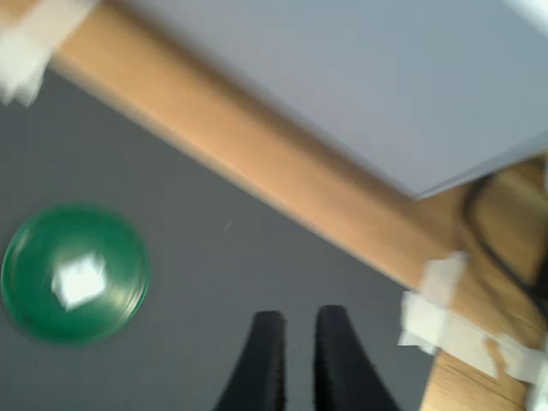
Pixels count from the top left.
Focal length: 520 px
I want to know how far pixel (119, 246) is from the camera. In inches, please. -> 12.8 inches.
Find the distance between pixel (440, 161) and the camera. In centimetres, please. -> 33.1 centimetres.
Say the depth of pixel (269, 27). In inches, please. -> 11.8 inches.
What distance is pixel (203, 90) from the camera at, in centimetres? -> 35.8 centimetres.
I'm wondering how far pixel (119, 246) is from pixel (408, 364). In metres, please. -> 0.217 metres.
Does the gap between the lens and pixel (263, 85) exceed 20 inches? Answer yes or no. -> No.
